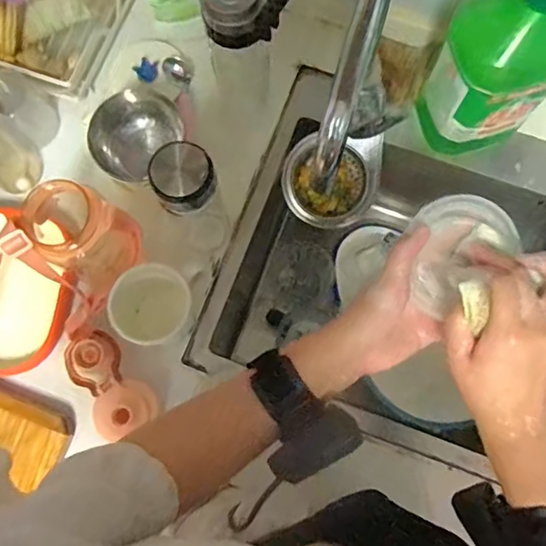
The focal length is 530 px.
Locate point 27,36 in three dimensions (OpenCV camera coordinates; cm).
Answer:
(-33.4, -32.2, 72.1)

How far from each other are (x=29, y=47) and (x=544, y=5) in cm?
63.1

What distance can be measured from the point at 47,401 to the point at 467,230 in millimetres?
516

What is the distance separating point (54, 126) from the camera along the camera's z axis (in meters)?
0.756

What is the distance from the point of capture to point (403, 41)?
0.728 m

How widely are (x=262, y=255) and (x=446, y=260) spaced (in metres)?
0.468

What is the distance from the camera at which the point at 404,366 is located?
78.9 cm

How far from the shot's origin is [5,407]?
2.082 ft

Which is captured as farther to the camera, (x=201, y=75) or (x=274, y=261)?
(x=274, y=261)

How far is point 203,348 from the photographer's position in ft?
2.193

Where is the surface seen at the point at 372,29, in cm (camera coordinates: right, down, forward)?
(7.5, -18.5, 40.2)

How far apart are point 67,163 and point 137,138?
13.3 cm

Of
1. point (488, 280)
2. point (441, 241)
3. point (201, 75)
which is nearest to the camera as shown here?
point (488, 280)

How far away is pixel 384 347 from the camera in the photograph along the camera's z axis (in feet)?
1.342

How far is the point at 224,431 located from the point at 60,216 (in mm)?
423

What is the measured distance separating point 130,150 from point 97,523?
1.553 feet

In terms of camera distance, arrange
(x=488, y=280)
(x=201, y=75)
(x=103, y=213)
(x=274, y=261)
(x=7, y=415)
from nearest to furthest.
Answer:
1. (x=488, y=280)
2. (x=103, y=213)
3. (x=7, y=415)
4. (x=201, y=75)
5. (x=274, y=261)

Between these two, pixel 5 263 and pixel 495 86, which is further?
pixel 5 263

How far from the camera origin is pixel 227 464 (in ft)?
1.313

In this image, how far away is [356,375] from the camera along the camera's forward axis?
0.415 metres

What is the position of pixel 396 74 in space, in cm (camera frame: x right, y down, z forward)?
(17.0, -27.5, 73.3)

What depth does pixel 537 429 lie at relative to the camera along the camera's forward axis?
37.3 cm

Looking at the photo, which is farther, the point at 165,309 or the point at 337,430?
the point at 165,309
